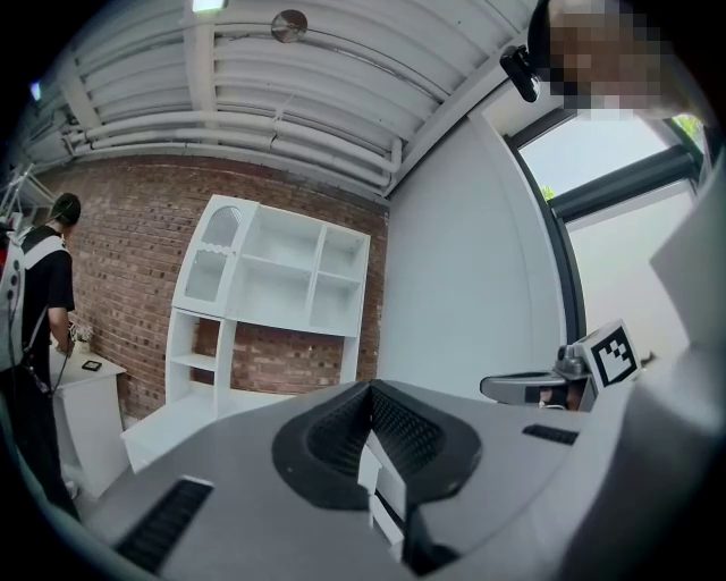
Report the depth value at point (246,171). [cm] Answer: About 106.8 cm from the camera.
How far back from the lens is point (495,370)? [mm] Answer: The camera is 511 mm from point (495,370).
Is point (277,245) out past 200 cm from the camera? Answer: no
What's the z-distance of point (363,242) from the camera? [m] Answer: Maybe 1.080 m.
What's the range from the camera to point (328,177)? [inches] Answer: Point (328,177) sits about 51.7 in away.
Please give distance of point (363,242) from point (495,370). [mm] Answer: My estimate is 970 mm.
